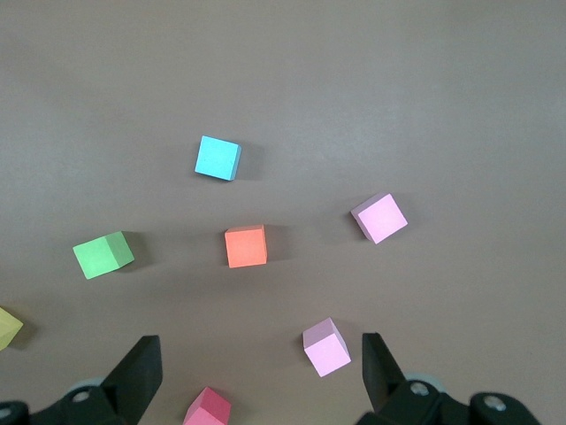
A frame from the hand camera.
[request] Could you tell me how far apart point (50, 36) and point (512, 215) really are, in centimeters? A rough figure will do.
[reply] Roughly 87 centimeters
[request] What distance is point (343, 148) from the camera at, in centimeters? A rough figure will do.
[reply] Roughly 60 centimeters
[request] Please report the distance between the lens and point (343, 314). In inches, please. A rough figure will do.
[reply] Roughly 25 inches
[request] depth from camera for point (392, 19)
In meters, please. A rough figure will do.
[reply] Roughly 0.58 meters
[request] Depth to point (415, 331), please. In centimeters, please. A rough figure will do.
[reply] Roughly 64 centimeters
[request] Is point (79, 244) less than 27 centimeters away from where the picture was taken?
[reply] No
